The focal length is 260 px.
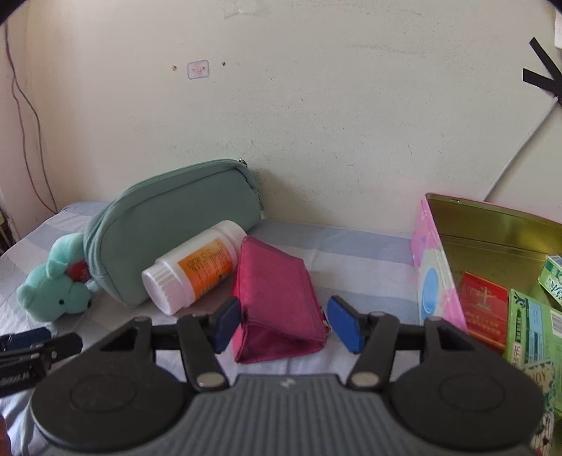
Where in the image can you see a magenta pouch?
[277, 301]

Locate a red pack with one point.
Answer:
[484, 301]

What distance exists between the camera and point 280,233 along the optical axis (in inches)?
12.19

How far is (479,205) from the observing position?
253mm

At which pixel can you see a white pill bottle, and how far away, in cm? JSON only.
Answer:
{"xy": [195, 266], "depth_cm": 18.3}

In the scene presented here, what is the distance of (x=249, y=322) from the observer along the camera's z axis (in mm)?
133

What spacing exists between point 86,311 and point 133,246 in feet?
0.315

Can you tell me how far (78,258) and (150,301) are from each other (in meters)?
0.077

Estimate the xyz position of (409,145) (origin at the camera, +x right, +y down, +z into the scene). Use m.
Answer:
(0.138, -0.111, 0.258)

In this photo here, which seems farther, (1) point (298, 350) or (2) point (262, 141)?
(2) point (262, 141)

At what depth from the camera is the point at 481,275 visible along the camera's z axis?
22.8cm

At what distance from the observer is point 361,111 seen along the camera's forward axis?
251 mm

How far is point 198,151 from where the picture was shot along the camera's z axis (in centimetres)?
32.4

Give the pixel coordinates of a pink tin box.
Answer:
[438,276]

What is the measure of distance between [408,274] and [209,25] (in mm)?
360

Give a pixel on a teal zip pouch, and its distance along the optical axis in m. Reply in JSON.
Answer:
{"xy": [172, 224], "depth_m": 0.213}

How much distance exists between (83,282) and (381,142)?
0.342m

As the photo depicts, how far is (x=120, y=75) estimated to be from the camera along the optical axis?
0.902ft

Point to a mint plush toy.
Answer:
[58, 284]

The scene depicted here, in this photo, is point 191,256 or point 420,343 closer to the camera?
point 420,343

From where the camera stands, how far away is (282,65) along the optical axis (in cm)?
24.0

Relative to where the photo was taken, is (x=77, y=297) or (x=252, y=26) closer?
(x=77, y=297)

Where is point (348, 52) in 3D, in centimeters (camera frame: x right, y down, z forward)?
(6.5, -20.1, 21.7)
